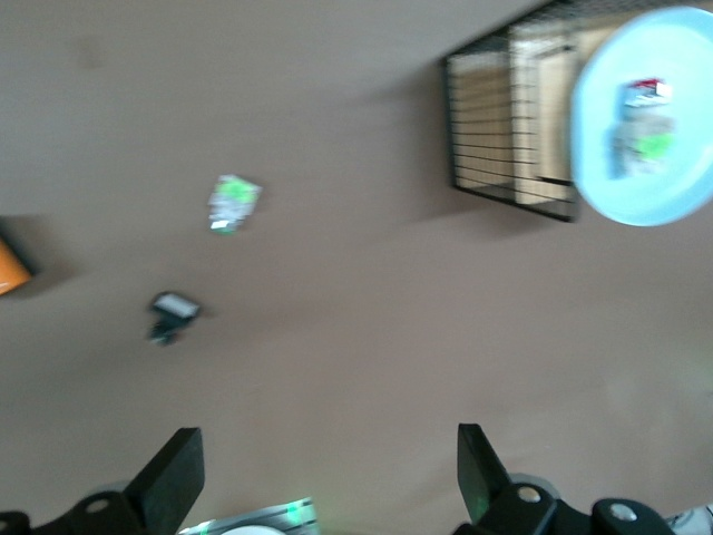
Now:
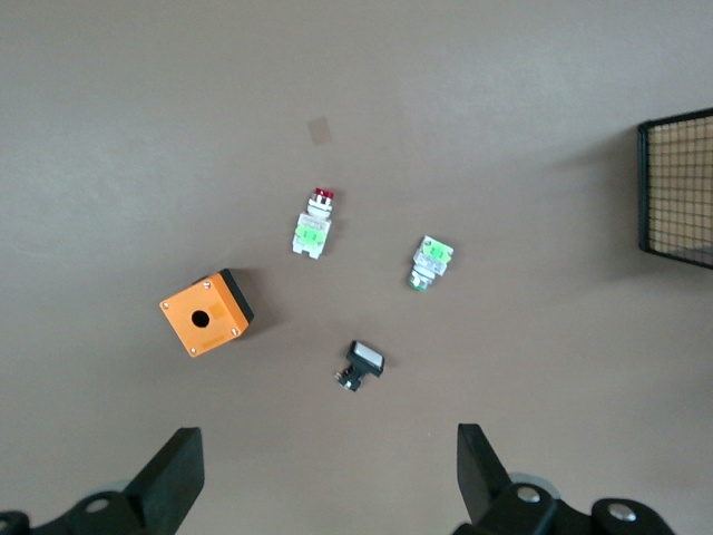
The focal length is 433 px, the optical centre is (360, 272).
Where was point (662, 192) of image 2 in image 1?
[465, 127]
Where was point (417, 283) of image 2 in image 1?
[223, 226]
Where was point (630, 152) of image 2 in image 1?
[434, 86]
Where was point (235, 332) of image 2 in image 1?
[3, 287]
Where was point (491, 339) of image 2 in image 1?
[310, 283]
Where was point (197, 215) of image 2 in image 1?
out of view
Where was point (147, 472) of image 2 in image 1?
on the gripper
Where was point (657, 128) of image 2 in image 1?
[457, 60]
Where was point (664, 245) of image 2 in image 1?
[471, 182]
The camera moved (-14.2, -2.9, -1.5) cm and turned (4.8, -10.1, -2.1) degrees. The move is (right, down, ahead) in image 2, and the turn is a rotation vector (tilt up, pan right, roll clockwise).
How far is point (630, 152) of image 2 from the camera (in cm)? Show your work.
In image 1: (434, 86)
Lens distortion: small
Corrected for the turn = (434, 86) rotated by (-4.8, 10.1, 2.1) degrees = (518, 124)
Shift in x = 518 - 630 = -112 px
Pixels from centre = 518 - 360 = 158 px
Depth = (focal length * move right - pixels from centre * move ahead) / shift = (433 * (-14.2) - 158 * (-1.5)) / (-112) = (-6148.6 - (-237)) / (-112) = -5911.6 / (-112) = 52.8 cm
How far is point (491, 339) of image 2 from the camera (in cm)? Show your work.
In image 1: (310, 283)
Lens distortion: small
Corrected for the turn = (310, 283) rotated by (-4.8, 10.1, 2.1) degrees = (386, 319)
Shift in x = 386 - 491 = -105 px
Pixels from centre = 386 - 360 = 26 px
Depth = (focal length * move right - pixels from centre * move ahead) / shift = (433 * (-14.2) - 26 * (-1.5)) / (-105) = (-6148.6 - (-39)) / (-105) = -6109.6 / (-105) = 58.2 cm
